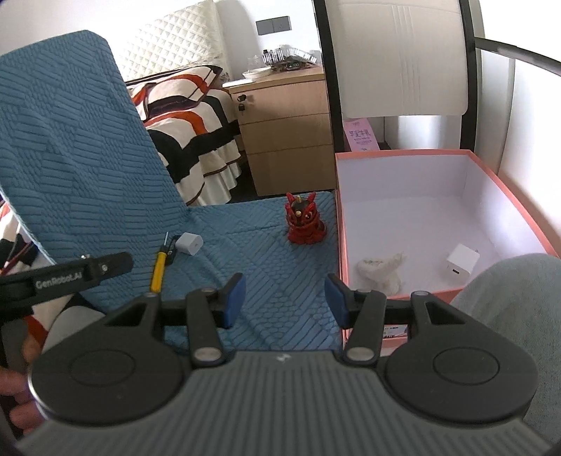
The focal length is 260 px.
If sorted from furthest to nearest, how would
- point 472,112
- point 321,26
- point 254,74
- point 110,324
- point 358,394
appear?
point 254,74 → point 472,112 → point 321,26 → point 110,324 → point 358,394

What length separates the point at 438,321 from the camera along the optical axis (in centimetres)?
7.4

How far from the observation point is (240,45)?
118.8 centimetres

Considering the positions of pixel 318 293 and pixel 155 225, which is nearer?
pixel 318 293

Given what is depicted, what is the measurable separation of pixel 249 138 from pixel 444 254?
946mm

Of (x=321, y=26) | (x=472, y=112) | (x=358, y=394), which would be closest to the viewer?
(x=358, y=394)

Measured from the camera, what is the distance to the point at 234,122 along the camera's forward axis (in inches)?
45.76

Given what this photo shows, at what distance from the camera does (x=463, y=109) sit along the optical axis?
1.395 feet

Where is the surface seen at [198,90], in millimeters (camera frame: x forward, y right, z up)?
(1003, -378, 571)

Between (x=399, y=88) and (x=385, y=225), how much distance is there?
276 millimetres

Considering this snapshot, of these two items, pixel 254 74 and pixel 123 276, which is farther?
pixel 254 74

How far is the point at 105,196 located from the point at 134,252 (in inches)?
4.87

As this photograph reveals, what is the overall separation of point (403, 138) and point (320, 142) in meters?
0.439

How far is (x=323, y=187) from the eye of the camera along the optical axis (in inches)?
49.85

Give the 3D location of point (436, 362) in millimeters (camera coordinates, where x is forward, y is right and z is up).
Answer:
(48, 37, -35)

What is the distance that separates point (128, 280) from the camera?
0.412 meters

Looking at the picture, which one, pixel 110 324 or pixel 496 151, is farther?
pixel 496 151

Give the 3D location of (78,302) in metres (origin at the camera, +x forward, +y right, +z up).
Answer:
(0.323, -0.353, -0.142)

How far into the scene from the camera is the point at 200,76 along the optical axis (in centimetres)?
104.9

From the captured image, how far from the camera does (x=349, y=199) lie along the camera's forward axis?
54.3 cm

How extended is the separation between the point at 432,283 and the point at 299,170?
93.0 cm

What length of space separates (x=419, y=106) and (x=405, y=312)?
501mm

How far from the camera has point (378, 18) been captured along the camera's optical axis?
349 mm
